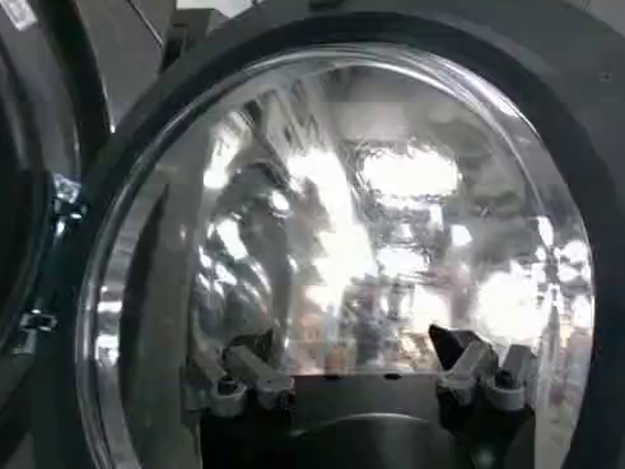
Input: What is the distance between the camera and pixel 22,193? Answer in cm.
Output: 42 cm from the camera.
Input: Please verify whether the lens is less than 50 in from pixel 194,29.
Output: Yep.
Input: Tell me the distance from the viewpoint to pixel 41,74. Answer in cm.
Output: Its depth is about 41 cm.
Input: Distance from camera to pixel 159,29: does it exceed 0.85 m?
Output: Nope.
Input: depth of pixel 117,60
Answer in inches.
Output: Looks like 19 in.
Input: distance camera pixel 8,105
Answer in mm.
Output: Depth: 393 mm.
